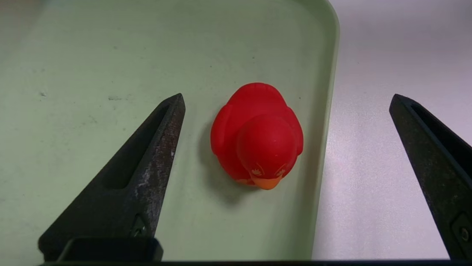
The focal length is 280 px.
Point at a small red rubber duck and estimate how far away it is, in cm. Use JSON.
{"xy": [256, 134], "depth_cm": 11.3}
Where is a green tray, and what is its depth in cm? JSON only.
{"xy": [140, 29], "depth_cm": 16.2}
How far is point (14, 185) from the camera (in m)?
0.125
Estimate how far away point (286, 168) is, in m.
0.118
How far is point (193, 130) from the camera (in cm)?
15.1
